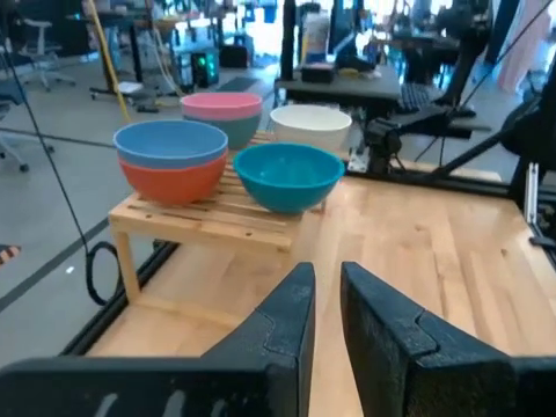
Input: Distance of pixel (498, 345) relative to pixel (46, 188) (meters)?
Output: 3.016 m.
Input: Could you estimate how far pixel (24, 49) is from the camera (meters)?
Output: 5.067 m.
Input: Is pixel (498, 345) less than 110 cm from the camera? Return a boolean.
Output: True
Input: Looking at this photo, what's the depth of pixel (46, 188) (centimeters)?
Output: 277.2 cm.
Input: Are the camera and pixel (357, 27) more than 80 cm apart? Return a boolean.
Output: True
